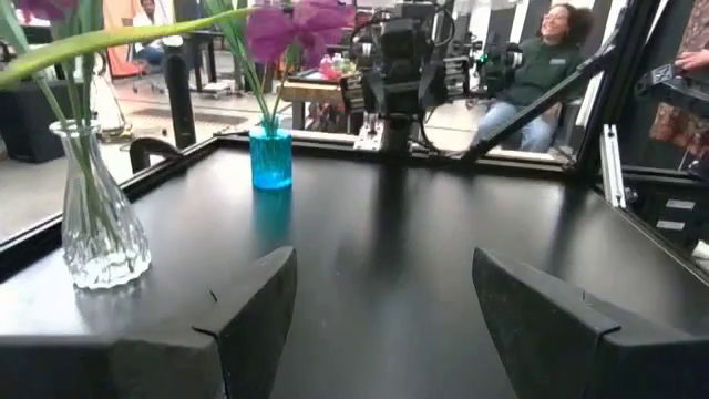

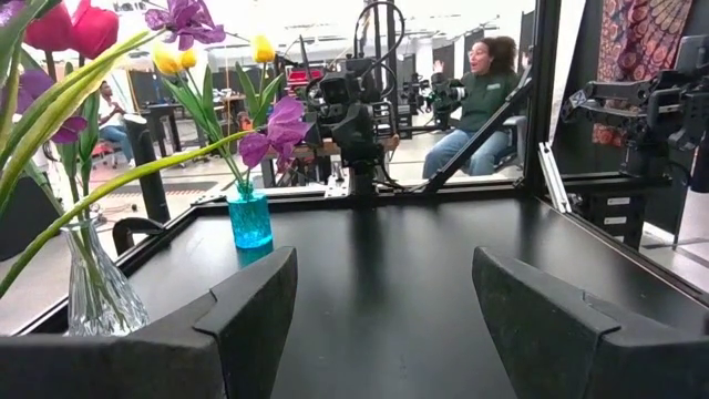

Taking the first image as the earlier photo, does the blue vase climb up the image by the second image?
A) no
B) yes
A
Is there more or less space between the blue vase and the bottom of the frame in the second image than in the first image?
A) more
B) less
B
